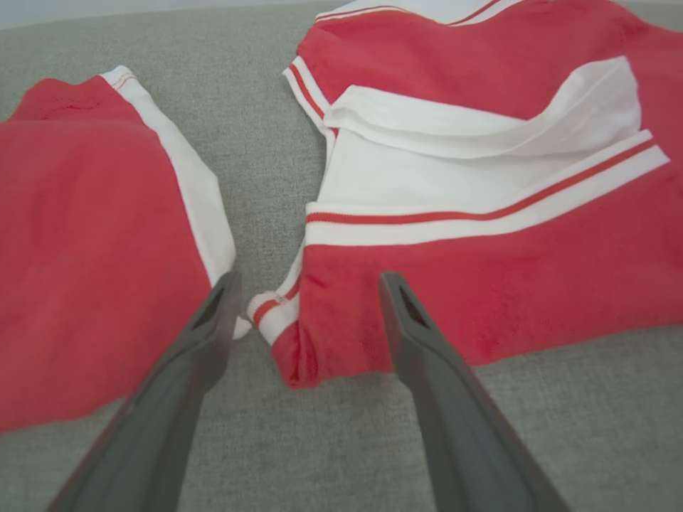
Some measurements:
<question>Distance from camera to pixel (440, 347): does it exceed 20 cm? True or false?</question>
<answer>False</answer>
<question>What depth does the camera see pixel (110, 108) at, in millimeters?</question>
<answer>151 mm</answer>
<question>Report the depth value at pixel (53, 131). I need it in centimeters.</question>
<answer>11.7 cm</answer>
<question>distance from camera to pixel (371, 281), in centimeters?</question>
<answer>11.8 cm</answer>
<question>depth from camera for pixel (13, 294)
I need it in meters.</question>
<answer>0.092 m</answer>
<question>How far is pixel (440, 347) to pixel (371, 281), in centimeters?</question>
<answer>4.3 cm</answer>
